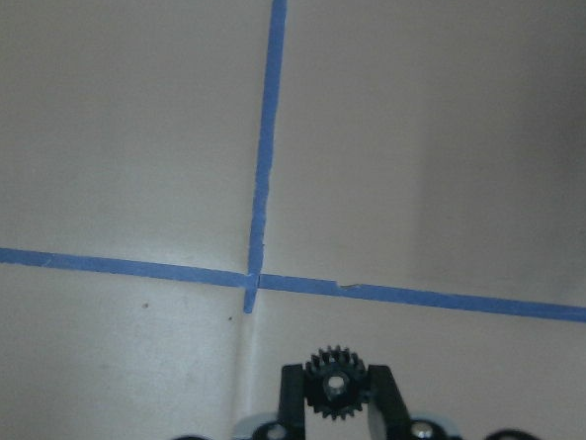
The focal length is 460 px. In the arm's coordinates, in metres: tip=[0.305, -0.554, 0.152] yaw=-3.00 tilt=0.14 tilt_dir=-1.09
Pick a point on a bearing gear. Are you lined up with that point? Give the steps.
Bearing gear: pixel (335, 374)
Spot straight below the gripper: (330, 320)
Gap right in the image ≈ 0.001 m
Gap up in the image ≈ 0.011 m (as if seen from straight overhead; perspective puts the point's pixel below the landing spot)
Image right, in the arm's axes = (cos(yaw), sin(yaw)) = (cos(-3.00), sin(-3.00)) = (-0.990, -0.141)
Image up, in the arm's axes = (-sin(yaw), cos(yaw)) = (0.141, -0.990)
Move = gap right · image right + gap up · image up = 0.001 · (-0.990, -0.141) + 0.011 · (0.141, -0.990) = (0.001, -0.011) m
Goal = tip + move = (0.305, -0.554) + (0.001, -0.011) = (0.306, -0.565) m
Length of the move = √(0.001² + (-0.011)²) = 0.011 m
Lined up (within 0.02 m)? 0.011 < 0.02, so yes
